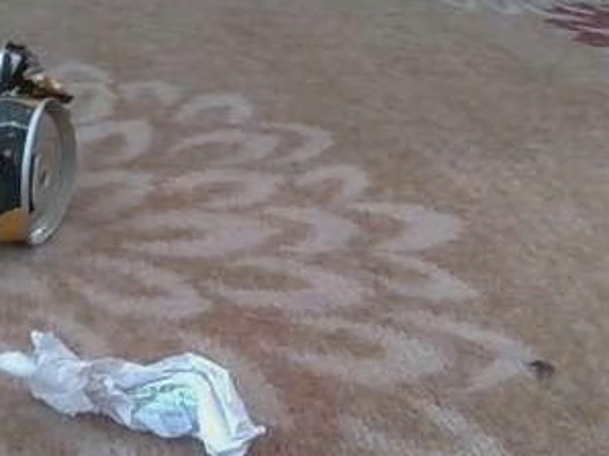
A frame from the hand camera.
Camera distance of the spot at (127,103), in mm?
The depth of the spot at (127,103) is 437 mm.

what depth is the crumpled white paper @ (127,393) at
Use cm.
The distance between the lens and the crumpled white paper @ (127,393) is 22.4 cm.

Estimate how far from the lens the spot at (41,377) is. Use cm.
The spot at (41,377) sits 22.6 cm from the camera.

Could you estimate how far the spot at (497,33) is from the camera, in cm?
In this image, the depth of the spot at (497,33) is roughly 68.0 cm.

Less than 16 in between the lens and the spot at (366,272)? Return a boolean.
True

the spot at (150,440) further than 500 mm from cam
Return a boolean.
False

